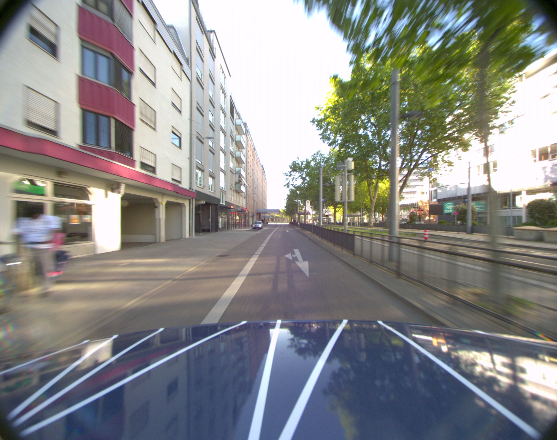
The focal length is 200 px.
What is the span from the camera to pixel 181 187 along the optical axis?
15.7 m

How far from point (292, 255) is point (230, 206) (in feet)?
78.4

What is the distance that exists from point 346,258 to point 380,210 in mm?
72110

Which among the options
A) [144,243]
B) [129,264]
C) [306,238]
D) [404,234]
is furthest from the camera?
[404,234]

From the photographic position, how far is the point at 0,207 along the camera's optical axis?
5605 mm

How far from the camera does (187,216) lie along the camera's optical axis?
16766 millimetres

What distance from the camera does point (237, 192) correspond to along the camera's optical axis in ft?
116

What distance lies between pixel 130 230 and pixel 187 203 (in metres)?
5.40

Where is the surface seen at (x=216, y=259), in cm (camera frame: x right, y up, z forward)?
(-280, -166, 870)

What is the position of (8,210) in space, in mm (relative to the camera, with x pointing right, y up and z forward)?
(-8052, 362, 5804)

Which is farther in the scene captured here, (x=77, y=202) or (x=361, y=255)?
(x=77, y=202)

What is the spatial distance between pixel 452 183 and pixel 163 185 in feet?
193

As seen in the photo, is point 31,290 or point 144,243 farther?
point 144,243

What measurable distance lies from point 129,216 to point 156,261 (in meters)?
12.0

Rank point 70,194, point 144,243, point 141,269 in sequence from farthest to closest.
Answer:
point 144,243 > point 70,194 > point 141,269

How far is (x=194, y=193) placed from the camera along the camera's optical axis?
51.5 feet

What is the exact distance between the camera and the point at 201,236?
19.0 metres

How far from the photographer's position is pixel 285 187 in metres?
28.6

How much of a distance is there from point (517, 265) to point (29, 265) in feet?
45.1

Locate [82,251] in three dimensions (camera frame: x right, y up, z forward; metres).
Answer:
(-8.05, -1.21, 7.98)

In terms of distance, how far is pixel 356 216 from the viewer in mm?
47402

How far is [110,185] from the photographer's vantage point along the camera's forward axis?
888cm
